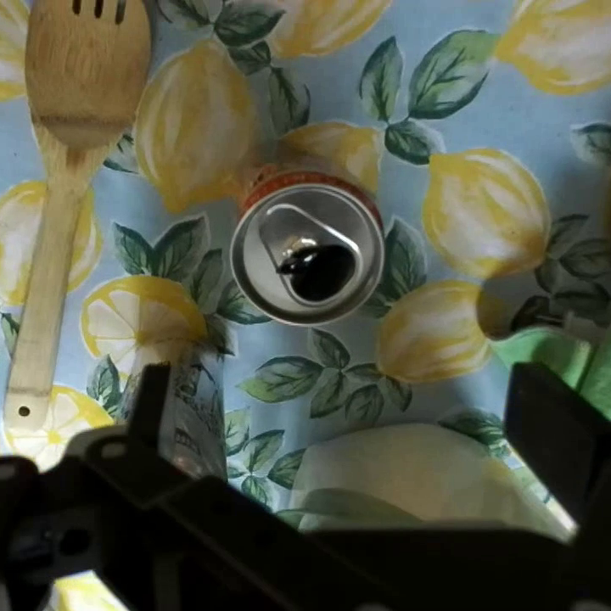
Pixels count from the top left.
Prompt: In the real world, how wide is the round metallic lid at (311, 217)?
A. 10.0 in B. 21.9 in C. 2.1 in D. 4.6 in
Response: C.

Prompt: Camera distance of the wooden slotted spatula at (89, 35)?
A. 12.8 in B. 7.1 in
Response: A.

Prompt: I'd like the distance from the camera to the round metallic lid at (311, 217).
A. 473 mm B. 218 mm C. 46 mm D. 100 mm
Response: B.

